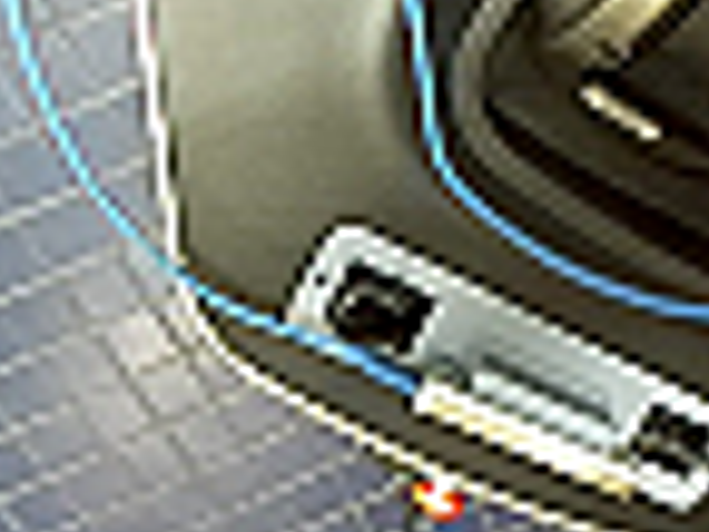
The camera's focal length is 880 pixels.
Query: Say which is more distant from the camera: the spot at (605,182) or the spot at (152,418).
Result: the spot at (152,418)
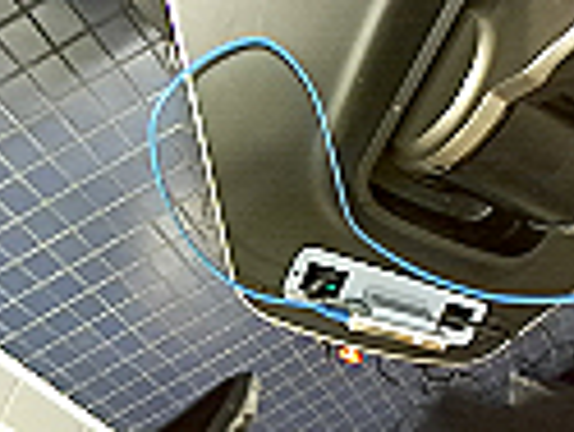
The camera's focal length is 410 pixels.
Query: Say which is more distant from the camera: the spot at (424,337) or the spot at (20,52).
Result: the spot at (20,52)
